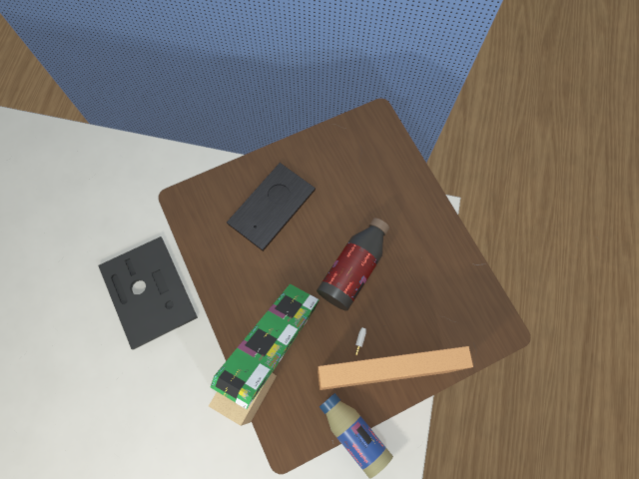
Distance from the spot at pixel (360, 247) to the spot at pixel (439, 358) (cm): 20.4
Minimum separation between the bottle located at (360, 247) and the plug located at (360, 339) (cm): 3.6
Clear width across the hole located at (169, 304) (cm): 1.3
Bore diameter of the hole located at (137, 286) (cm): 2.4
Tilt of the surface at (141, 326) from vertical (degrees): 90
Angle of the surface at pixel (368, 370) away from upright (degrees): 90
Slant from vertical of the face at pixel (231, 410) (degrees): 90
